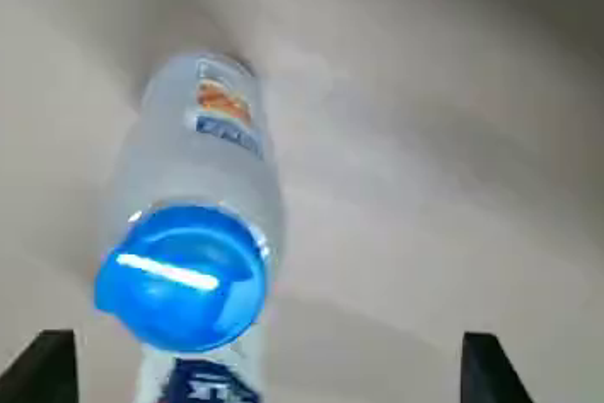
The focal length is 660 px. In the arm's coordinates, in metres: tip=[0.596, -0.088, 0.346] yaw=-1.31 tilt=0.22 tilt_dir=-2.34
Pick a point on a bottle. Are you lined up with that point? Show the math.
Bottle: pixel (190, 267)
Going straight down, the gripper lands at: (249, 49)
Offset right in the image ≈ -0.029 m
Offset up in the image ≈ -0.038 m
Image right, in the arm's axes = (cos(yaw), sin(yaw)) = (cos(-1.31), sin(-1.31)) = (0.258, -0.966)
Image up, in the arm's axes = (-sin(yaw), cos(yaw)) = (0.966, 0.258)
Move = offset right × image right + offset up × image up = -0.029 × (0.258, -0.966) + (-0.038) × (0.966, 0.258) = (-0.044, 0.018) m
New position = tip + move = (0.596, -0.088) + (-0.044, 0.018) = (0.552, -0.070) m
Distance to move = √((-0.044)² + 0.018²) = 0.048 m
Lined up (within 0.02 m)? 0.048 ≥ 0.02, so no
